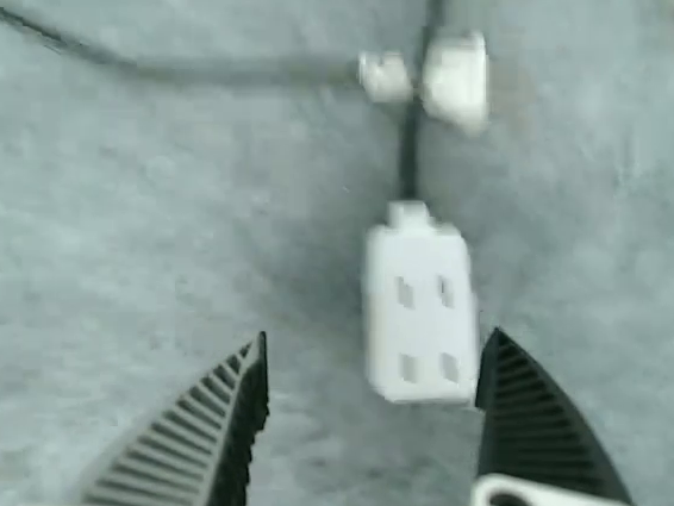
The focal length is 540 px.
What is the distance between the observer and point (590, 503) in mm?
76

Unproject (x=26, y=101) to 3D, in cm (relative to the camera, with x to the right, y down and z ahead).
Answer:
(-9.8, -4.8, 16.8)

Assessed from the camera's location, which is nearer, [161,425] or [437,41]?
[161,425]

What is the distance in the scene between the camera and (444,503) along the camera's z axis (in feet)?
0.57

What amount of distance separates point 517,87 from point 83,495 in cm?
16.9

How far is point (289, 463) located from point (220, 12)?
146 millimetres

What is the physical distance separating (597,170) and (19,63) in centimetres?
19.0

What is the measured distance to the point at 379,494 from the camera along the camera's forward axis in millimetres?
173

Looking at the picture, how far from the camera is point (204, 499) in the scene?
76 millimetres

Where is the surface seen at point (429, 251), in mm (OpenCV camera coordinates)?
(27, 0, 156)

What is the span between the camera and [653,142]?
0.18 meters

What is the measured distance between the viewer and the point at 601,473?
0.08m

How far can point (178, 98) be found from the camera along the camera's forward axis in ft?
0.56

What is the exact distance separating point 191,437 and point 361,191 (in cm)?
10.6

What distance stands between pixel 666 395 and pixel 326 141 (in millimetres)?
141

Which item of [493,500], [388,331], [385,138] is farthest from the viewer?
[385,138]

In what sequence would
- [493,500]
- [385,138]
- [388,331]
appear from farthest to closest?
[385,138]
[388,331]
[493,500]

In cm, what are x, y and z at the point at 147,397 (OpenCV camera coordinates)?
(-6.0, 4.5, 16.8)

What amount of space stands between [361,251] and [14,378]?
4.54 inches

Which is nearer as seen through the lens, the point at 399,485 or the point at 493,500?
the point at 493,500

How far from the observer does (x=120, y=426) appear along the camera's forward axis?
167mm

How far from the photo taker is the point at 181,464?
0.08 metres

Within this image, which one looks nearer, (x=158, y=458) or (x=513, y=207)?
(x=158, y=458)
